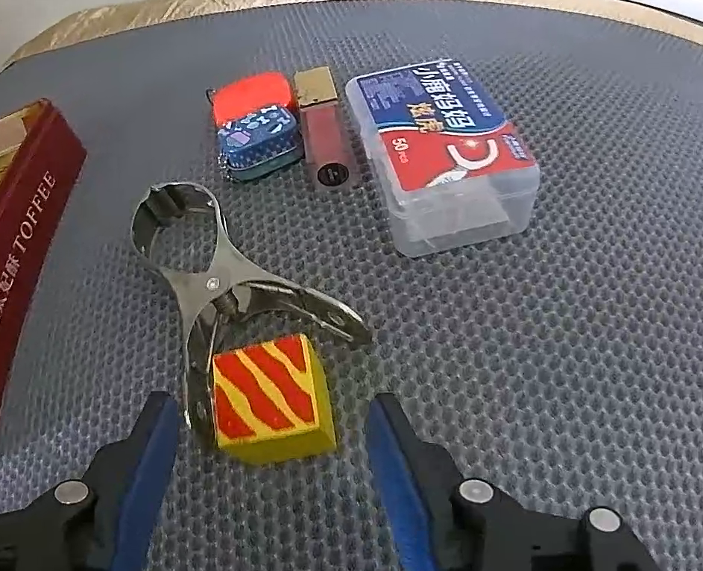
If I drew a straight line from the point at 51,362 to the block at 272,402, how long would it be? Round it. Spell it out.
Answer: thirteen centimetres
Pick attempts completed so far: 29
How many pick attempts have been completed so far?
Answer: 29 pick attempts
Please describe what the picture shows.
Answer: The picture shows a patterned cube, a metal clamp, a clear plastic box with a printed label, a small tube with a gold-coloured cap, small zippered pouches and part of a dark red box on a textured grey surface, with gripper fingers at the lower edge.
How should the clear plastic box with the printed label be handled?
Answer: It should be gripped gently by its sides and kept level so that the lid does not come open.
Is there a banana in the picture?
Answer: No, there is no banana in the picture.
